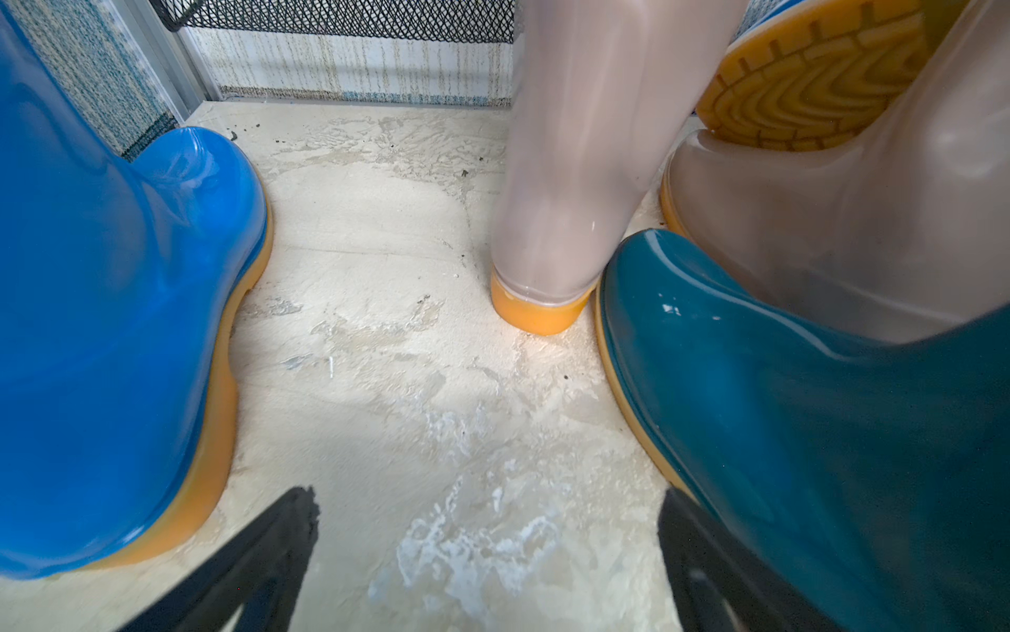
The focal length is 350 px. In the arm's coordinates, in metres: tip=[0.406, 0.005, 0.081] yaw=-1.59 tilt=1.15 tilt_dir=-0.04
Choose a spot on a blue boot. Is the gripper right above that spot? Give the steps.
Blue boot: at (134, 251)
Where the gripper would land: (482, 544)
Error right in the picture ≈ -0.137 m
Error up in the picture ≈ 0.080 m
Picture right, in the arm's axes = (cos(yaw), sin(yaw)) = (cos(-1.59), sin(-1.59)) = (-0.019, -1.000)
Picture up, in the arm's axes = (-sin(yaw), cos(yaw)) = (1.000, -0.019)
Move = error right × picture right + error up × picture up = -0.137 × (-0.019, -1.000) + 0.080 × (1.000, -0.019) = (0.083, 0.135) m
Target = tip + move = (0.406, 0.005) + (0.083, 0.135) = (0.489, 0.140) m
Length of the move = √(0.083² + 0.135²) = 0.158 m
Lined up (within 0.02 m)? 0.158 ≥ 0.02, so no
